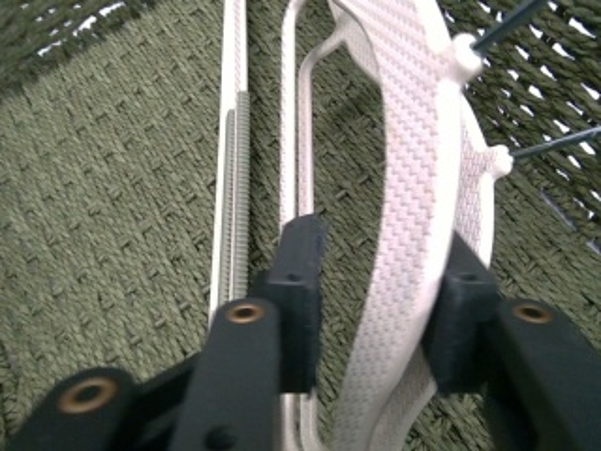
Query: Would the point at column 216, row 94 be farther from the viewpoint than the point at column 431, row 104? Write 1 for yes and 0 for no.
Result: 1
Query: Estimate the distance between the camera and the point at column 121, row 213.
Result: 0.210 m from the camera.
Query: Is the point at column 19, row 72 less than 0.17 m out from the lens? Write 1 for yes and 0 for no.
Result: 0
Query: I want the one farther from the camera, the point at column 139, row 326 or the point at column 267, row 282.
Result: It would be the point at column 139, row 326.
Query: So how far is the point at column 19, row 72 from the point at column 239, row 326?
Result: About 0.261 m.
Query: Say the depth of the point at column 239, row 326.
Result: The camera is 0.070 m from the point at column 239, row 326.
